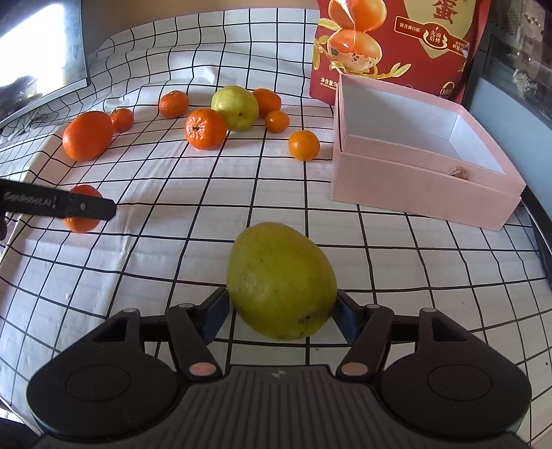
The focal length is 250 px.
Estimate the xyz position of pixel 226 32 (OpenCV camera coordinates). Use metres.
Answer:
(-0.092, -0.357, 0.354)

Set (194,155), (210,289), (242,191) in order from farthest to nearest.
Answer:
(194,155) → (242,191) → (210,289)

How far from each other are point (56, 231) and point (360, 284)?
0.304 metres

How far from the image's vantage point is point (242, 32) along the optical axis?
355 millimetres

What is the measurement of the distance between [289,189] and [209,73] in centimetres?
27.3

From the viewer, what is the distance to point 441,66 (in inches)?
10.02

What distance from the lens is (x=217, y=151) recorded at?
282mm

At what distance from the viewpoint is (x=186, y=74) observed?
35.6 centimetres

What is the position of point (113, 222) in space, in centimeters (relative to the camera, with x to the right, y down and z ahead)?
(-15.9, -0.9, 21.2)

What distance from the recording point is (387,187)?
208 millimetres

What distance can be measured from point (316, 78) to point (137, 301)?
402mm

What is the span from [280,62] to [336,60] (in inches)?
4.25

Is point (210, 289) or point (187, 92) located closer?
point (210, 289)

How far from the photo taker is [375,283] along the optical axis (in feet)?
0.573

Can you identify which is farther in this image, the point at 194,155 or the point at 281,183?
the point at 194,155

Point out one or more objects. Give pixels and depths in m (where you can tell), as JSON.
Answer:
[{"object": "dark monitor", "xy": [41, 52]}, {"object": "white grid-checked cloth", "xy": [276, 193], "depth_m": 0.235}, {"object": "red snack bag", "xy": [397, 45], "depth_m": 0.259}, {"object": "open computer case", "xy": [521, 59]}]

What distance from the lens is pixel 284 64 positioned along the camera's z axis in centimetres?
37.9

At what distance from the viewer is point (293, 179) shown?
0.249 metres
